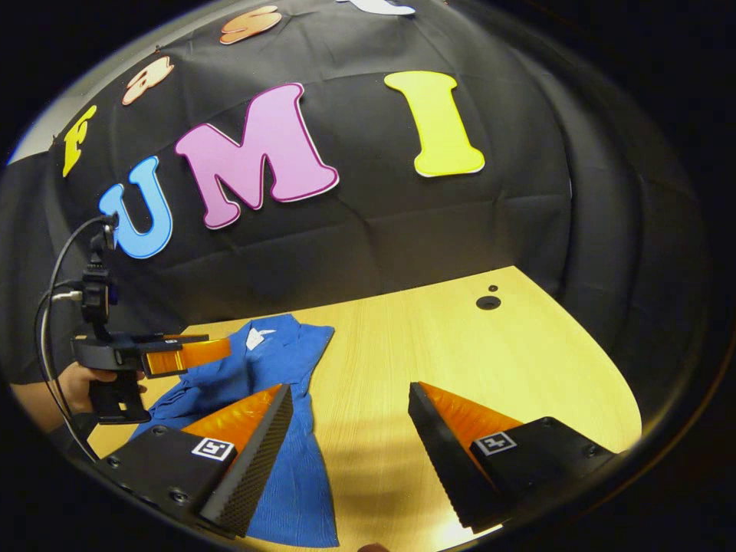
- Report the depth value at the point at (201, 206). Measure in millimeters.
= 486
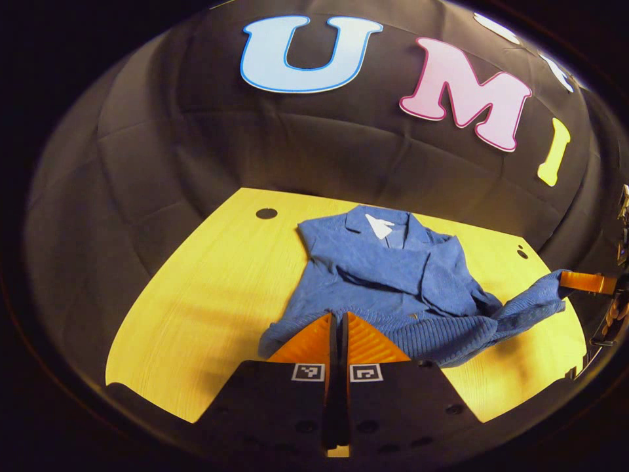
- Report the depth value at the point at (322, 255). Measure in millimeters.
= 350
